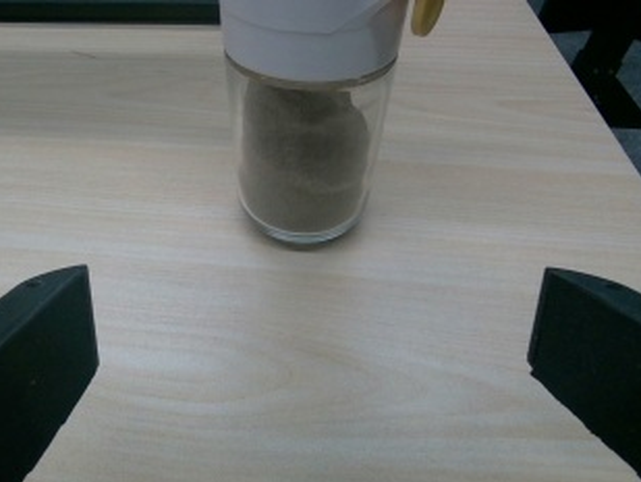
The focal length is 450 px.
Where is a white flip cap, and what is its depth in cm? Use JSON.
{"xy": [301, 40], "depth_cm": 12.0}
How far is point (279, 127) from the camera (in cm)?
14.3
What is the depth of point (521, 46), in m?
0.299
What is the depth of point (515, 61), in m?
0.286
